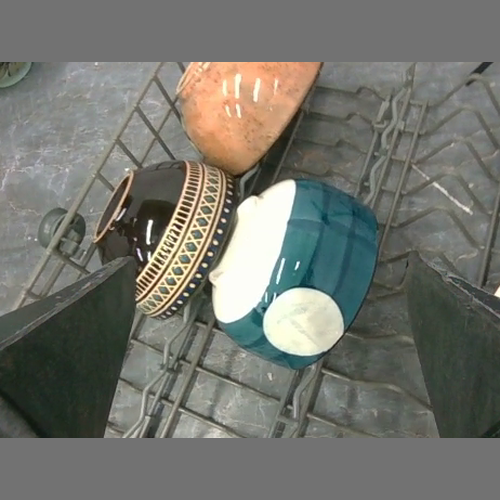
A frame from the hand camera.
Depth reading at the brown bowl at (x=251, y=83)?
Close to 29.3 cm.

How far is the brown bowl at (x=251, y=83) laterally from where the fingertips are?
Should be 1.3 cm to the left.

